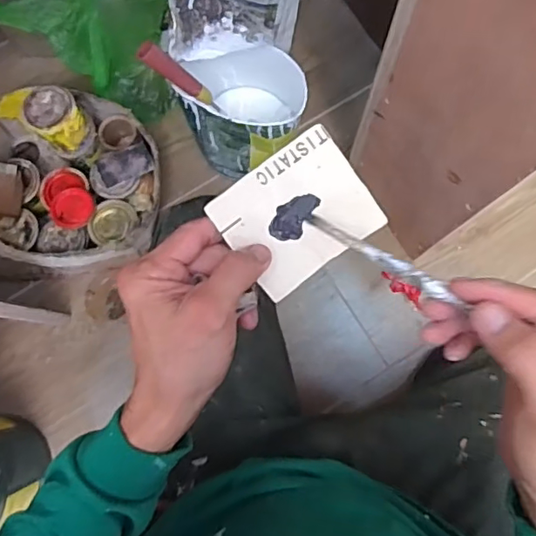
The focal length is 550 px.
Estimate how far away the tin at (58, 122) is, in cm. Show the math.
Edges: (29, 89), (88, 148)
Actual size ≈ 11.7 cm
Size in pixels = √((88 − 29)² + (148 − 89)²) = 83 px
Distance from the camera = focal length × actual size / size in pixels = 550 × 11.7 / 83 = 77.5 cm
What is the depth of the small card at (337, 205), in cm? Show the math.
Edges: (230, 248), (349, 163)
Actual size ≈ 9.2 cm
Size in pixels = √((349 − 230)² + (248 − 163)²) = 146 px
Distance from the camera = focal length × actual size / size in pixels = 550 × 9.2 / 146 = 34.7 cm
